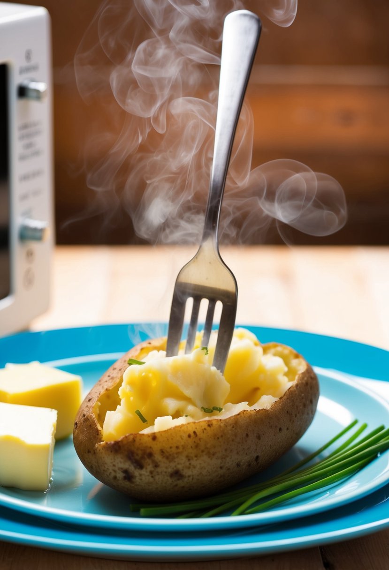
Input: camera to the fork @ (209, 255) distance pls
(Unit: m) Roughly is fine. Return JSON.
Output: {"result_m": 0.57}
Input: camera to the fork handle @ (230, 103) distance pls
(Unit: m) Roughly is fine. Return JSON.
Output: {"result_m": 0.56}
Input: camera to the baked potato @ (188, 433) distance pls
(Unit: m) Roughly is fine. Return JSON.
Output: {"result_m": 0.51}
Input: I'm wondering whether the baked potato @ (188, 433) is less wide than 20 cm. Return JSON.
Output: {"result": true}
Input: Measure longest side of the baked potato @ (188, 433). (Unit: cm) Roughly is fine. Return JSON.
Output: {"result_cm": 12}
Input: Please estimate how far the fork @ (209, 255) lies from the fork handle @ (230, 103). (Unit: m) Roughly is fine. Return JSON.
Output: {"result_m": 0.08}
